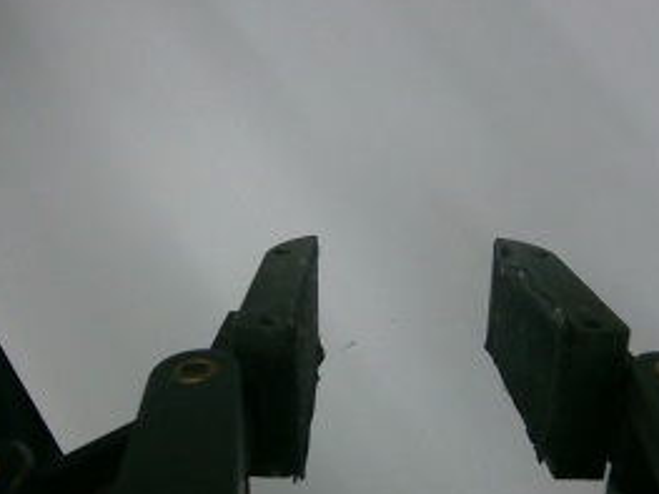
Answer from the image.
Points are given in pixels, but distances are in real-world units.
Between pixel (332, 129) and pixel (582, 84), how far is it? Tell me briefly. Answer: Roughly 9.8 cm in a straight line.
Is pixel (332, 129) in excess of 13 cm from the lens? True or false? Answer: True.
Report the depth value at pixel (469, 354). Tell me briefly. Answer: Maybe 19.8 cm.
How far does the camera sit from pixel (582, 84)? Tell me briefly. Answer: Approximately 20.3 cm.
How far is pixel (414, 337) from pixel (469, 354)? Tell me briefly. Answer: Best guess: 2.1 cm.
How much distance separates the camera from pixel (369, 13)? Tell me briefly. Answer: About 22.2 cm.
